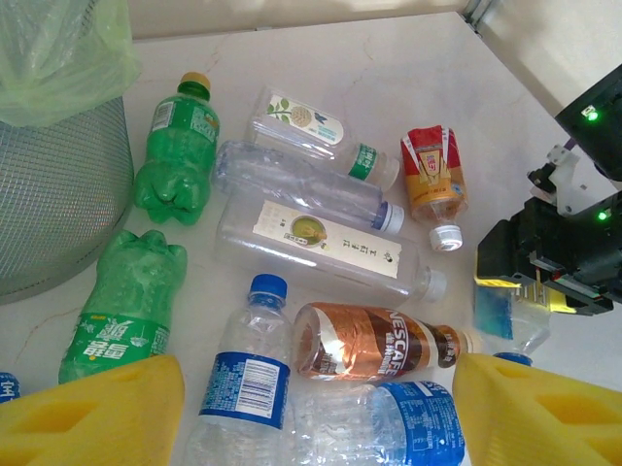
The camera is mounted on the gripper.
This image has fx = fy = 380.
With the yellow cap near <195, 77> and the blue label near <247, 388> compared, the object at the greater distance from the fingertips is the yellow cap.
The sideways direction that takes the gripper toward the green bottle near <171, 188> is left.
The answer for where the green bottle is vertically in the image relative to the blue label is up.
